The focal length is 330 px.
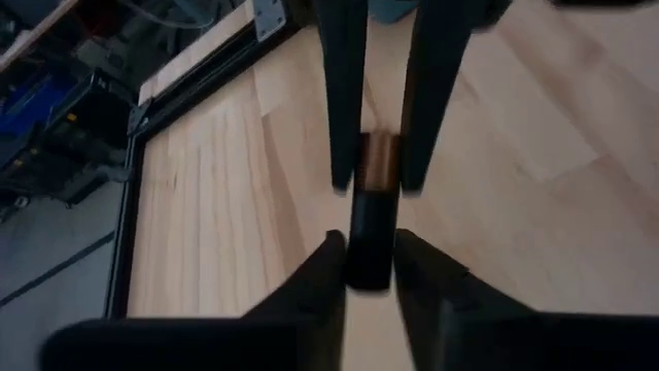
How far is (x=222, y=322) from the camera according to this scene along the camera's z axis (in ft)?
0.118

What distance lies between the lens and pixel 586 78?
0.834 feet

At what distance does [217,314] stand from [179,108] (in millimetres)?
354

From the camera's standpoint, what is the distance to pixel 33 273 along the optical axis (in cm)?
249.2

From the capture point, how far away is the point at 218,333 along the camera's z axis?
35 mm

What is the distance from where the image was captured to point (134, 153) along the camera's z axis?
1.831 ft

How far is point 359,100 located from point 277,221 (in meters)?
0.280

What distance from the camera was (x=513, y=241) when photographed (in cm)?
23.6

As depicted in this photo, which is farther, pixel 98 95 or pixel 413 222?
pixel 98 95

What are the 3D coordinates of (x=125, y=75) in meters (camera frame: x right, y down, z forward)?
(-1.877, -1.022, 2.998)

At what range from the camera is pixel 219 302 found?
35.2 centimetres

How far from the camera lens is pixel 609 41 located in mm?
257

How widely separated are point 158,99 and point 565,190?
606 millimetres

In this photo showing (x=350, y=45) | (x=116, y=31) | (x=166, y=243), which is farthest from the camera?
(x=116, y=31)

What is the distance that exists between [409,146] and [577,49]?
271mm

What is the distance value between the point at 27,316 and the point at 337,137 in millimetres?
3159

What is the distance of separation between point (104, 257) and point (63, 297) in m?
0.424

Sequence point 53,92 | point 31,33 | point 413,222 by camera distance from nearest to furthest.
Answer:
point 413,222, point 31,33, point 53,92

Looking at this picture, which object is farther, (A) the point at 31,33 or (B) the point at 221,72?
(A) the point at 31,33

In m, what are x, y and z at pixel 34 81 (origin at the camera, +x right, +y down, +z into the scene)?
(-2.272, -0.813, 2.521)

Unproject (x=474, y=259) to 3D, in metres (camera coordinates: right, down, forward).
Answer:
(0.105, 0.052, 0.245)

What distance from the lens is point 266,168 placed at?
0.397 m

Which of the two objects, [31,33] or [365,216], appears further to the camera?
[31,33]
